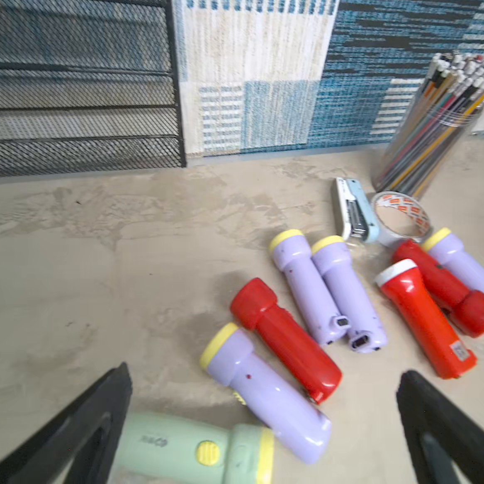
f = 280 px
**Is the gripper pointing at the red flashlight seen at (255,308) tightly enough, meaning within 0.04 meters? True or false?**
false

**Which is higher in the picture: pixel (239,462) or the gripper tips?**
the gripper tips

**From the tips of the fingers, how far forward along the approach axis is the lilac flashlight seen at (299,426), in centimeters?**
7.1

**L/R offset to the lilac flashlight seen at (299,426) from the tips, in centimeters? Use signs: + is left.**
-2.6

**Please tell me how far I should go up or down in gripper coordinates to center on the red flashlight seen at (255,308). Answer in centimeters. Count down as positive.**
10.2

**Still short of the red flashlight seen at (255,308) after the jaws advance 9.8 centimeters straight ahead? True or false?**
true

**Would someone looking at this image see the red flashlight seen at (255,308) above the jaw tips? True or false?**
true

